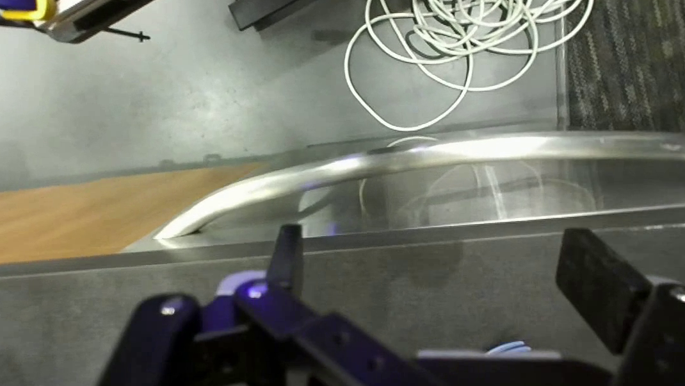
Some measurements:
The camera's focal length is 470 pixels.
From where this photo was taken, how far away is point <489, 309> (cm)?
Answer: It's 33.5 cm away.
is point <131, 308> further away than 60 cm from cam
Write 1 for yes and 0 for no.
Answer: 0
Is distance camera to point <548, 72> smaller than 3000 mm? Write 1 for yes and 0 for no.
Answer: 1
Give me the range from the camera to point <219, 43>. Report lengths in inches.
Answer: Close to 50.7 in.
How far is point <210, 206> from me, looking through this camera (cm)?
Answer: Its depth is about 43.3 cm.
